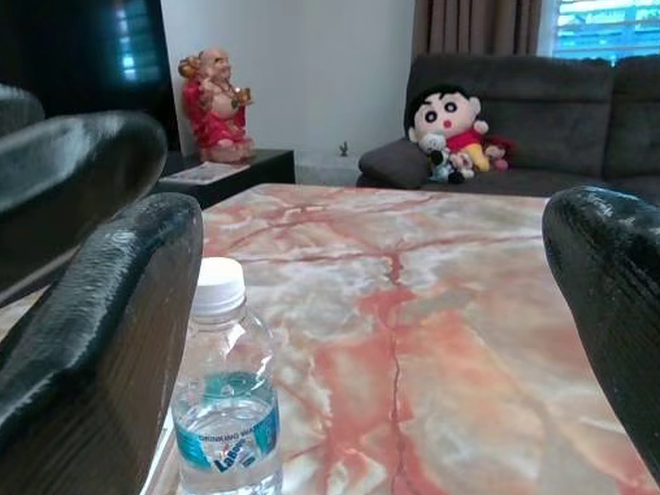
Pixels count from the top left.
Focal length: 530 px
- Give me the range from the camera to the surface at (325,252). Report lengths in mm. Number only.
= 621
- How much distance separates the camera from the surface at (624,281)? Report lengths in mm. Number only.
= 76
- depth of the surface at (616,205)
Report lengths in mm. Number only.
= 85
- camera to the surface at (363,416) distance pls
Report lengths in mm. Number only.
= 344
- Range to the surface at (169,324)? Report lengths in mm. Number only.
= 77
